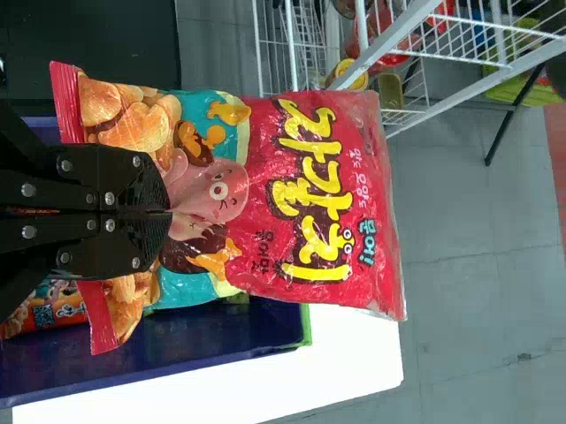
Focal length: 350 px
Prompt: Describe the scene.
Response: A black gripper holds a shiny snack bag with Korean writing and a cartoon octopus on it. Below it is a dark blue bin with another snack packet inside, next to a bright white surface. A white wire rack holding various items stands on a grey tiled floor in the background.

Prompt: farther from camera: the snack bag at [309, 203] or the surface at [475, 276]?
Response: My answer is the surface at [475, 276].

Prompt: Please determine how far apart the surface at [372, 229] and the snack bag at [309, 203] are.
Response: It's about 5.4 centimeters.

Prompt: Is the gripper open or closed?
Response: The gripper is closed on a snack bag.

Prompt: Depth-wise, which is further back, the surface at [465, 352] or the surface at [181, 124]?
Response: That's the surface at [465, 352].

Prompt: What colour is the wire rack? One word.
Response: White

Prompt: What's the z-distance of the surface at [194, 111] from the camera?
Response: I'd say 21.1 centimeters.

